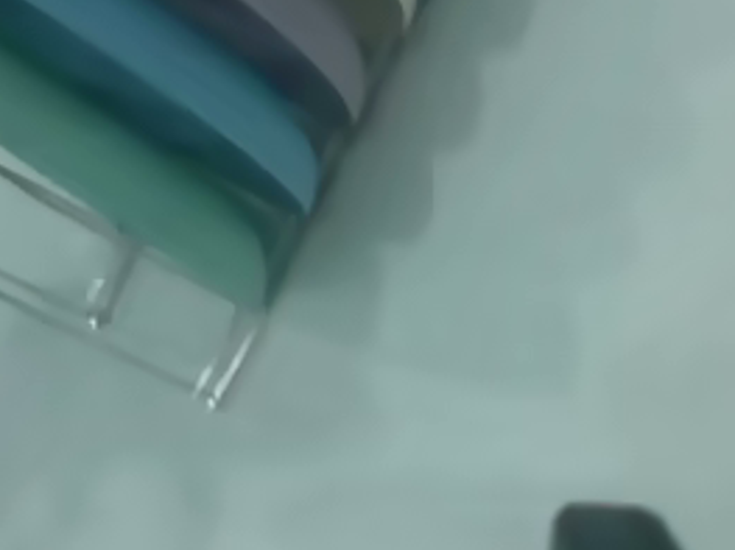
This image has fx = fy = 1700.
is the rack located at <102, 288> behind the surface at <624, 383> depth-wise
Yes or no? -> yes
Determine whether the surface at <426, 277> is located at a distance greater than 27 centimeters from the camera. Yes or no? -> yes
